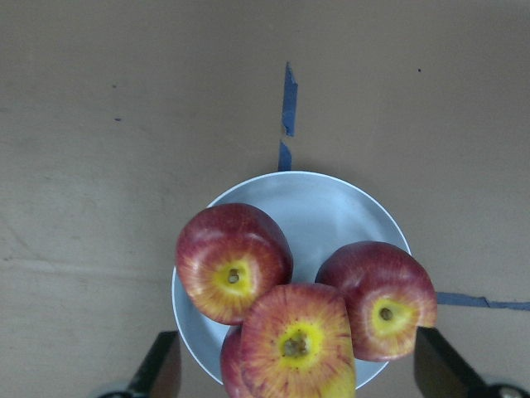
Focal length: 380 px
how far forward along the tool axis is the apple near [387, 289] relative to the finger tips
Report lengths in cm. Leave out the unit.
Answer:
7.4
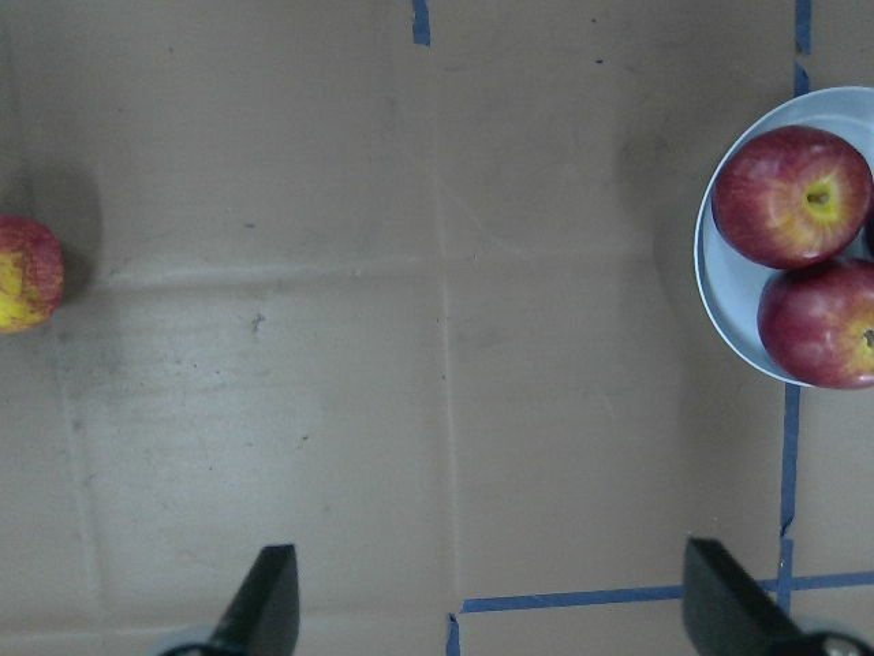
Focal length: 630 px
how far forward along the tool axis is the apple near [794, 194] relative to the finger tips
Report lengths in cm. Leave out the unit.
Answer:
18.9
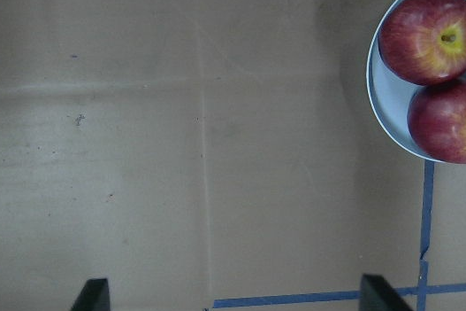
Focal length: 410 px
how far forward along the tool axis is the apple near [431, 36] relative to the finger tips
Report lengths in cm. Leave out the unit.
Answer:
18.5
